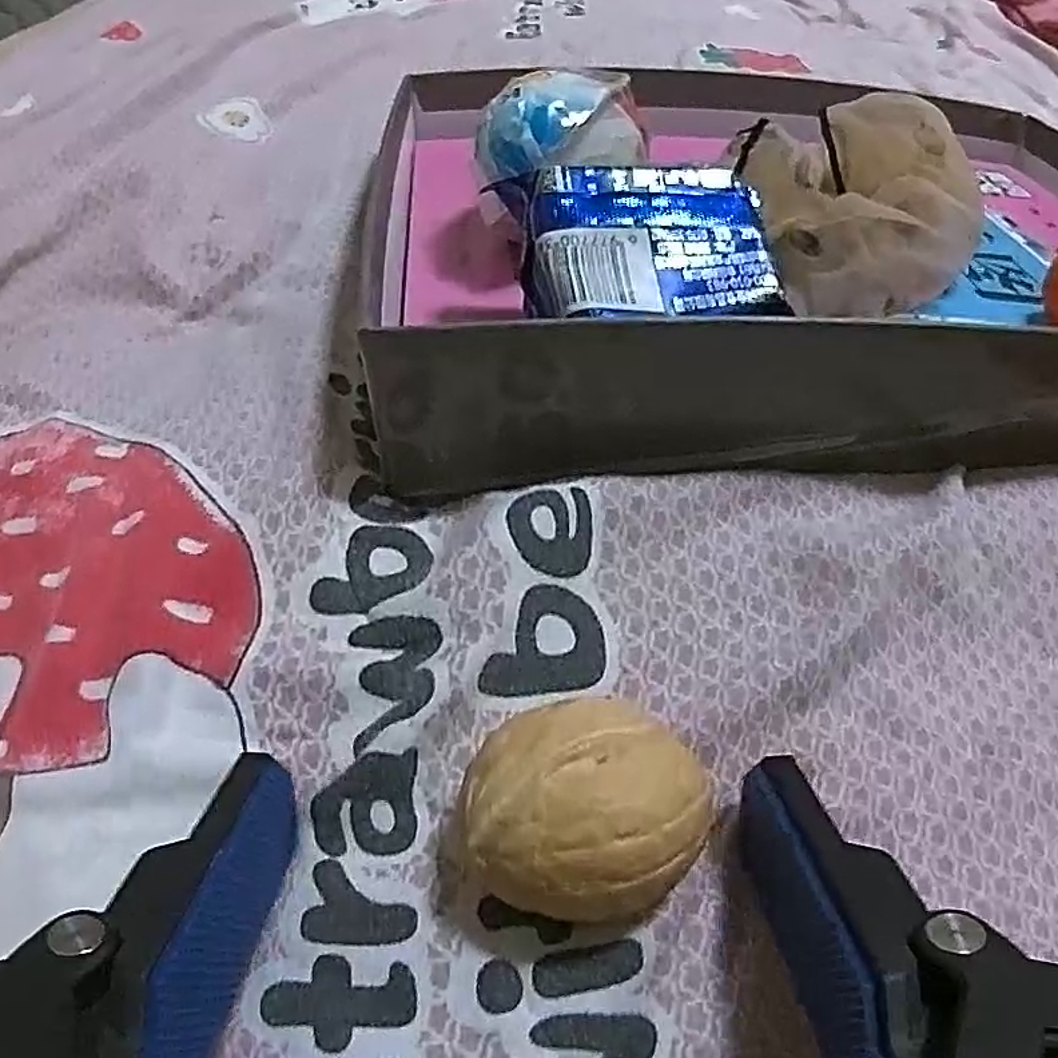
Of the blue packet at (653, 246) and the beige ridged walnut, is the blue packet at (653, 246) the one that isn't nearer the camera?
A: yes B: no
A
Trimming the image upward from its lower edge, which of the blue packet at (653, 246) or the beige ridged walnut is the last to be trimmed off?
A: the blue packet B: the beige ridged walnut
A
